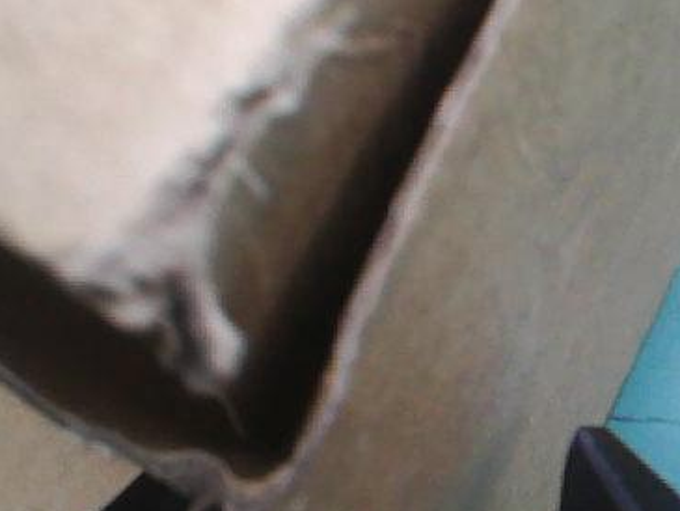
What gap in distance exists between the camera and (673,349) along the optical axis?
0.761 feet

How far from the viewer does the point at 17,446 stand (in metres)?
0.281

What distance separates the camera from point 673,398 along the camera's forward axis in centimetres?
22.9

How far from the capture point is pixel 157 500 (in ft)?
0.323

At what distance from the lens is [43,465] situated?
0.909ft
